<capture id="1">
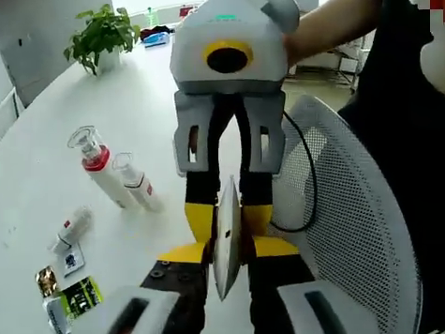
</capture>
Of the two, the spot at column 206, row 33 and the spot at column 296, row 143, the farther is the spot at column 296, row 143.
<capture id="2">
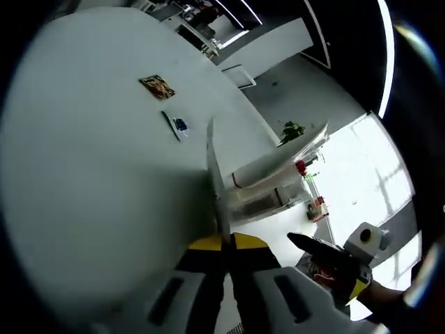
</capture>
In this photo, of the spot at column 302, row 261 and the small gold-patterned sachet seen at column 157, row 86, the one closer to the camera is the small gold-patterned sachet seen at column 157, row 86.
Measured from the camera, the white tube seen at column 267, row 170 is 19.2 cm away.
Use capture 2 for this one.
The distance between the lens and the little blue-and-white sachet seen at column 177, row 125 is 21.8 cm.
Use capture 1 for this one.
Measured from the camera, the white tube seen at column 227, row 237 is 9.9 cm away.
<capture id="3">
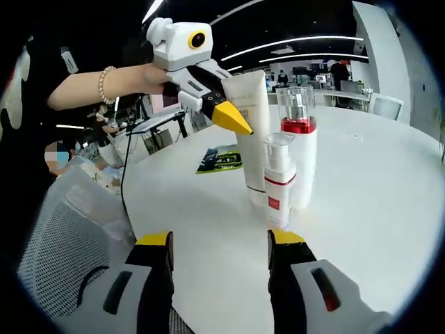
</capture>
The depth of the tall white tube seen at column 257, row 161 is 18.3 cm.
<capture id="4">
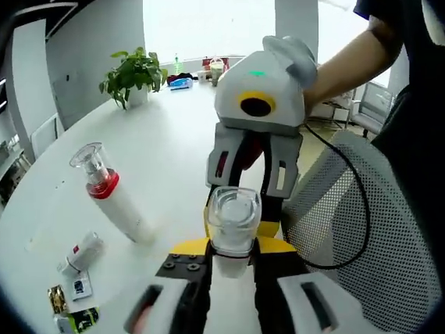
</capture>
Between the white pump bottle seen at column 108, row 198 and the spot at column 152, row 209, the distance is 13.6 cm.
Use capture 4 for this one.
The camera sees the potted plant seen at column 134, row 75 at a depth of 62.7 cm.
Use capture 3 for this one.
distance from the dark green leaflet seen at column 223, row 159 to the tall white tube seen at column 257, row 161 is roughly 21.0 cm
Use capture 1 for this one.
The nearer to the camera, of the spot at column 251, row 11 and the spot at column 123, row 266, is the spot at column 251, row 11.
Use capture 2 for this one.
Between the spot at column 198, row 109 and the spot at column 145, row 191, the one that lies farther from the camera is the spot at column 198, row 109.
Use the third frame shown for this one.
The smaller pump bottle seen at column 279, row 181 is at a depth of 13.0 cm.
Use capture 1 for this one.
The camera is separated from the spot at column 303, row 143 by 28.2 cm.
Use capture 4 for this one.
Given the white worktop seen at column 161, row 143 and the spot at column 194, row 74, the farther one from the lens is the spot at column 194, row 74.
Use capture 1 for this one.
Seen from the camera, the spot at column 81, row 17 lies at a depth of 54.5 cm.
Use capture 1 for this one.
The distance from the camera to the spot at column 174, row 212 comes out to 31.4 cm.
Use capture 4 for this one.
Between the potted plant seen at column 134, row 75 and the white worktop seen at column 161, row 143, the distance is 48.7 cm.
